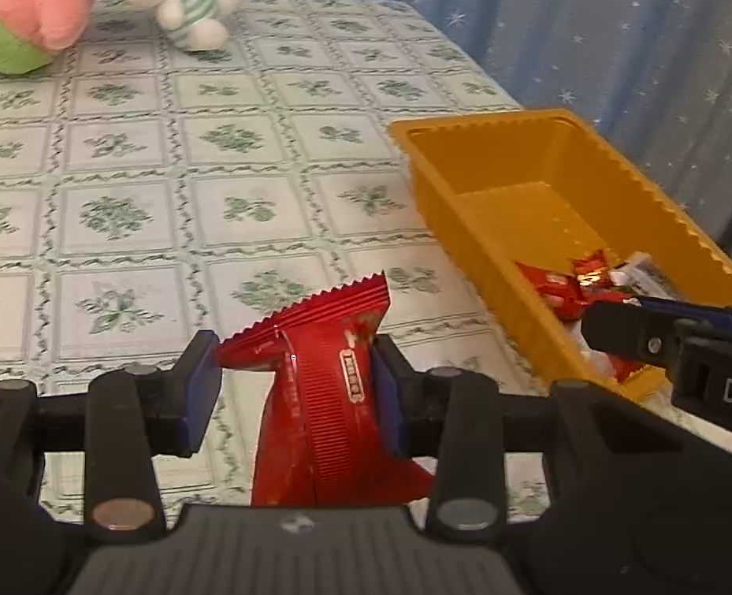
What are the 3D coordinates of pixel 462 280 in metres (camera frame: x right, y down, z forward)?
(0.072, -0.011, 0.435)

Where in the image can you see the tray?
(666, 194)

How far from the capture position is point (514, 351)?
39.8cm

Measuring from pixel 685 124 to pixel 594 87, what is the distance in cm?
34.9

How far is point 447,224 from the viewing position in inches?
16.76

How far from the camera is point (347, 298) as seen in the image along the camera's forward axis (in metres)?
0.153

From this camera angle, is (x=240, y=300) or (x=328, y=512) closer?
(x=328, y=512)

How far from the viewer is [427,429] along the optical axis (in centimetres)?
10.3

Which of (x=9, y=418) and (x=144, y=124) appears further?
(x=144, y=124)

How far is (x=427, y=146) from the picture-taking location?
46.1 cm

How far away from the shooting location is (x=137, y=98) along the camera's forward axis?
50.0 cm

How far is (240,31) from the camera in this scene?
0.643 m

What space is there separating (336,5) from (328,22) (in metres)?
0.078

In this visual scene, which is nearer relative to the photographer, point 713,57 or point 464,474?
point 464,474

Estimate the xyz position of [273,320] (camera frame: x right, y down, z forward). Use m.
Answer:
(-0.023, 0.006, 0.147)

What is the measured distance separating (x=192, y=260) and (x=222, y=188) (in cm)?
8.0

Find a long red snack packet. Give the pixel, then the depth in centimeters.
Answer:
[325, 390], 13.3 centimeters

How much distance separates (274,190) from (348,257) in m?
0.087

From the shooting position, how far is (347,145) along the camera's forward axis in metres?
0.517
